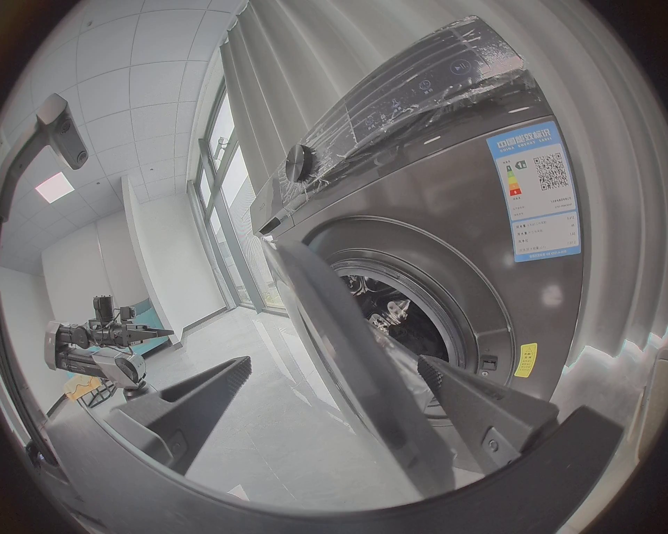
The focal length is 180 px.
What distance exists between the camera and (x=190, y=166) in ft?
8.082

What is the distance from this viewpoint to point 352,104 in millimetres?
164

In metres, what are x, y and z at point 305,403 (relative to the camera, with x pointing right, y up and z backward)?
(-0.136, -0.650, -0.728)

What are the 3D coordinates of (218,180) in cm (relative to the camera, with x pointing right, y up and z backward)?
(-161.5, 120.8, -211.4)

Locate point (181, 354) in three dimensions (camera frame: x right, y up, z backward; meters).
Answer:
(-2.049, -1.190, -1.829)

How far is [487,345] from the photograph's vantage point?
0.164m

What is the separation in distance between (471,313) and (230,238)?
2786 mm

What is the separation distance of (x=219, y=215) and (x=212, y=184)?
48.5 cm

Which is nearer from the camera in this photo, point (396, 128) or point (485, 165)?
point (485, 165)

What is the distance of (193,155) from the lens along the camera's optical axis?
2.250 meters

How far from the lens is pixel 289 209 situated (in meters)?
0.312

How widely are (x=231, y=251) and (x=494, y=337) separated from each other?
9.184 ft

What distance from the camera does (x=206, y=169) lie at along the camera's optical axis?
212.7cm

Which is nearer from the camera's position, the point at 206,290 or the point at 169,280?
the point at 169,280

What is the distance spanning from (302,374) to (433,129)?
115.2 cm

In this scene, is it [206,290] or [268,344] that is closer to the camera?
[268,344]

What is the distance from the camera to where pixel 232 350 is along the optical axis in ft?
5.102

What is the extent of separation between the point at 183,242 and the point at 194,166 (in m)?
1.511

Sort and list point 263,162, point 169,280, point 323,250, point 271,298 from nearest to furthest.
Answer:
point 323,250 → point 263,162 → point 271,298 → point 169,280

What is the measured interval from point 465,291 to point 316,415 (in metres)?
0.806

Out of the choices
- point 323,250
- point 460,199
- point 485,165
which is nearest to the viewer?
point 485,165

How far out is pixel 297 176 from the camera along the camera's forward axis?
24.7cm

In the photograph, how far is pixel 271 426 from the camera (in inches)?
24.43
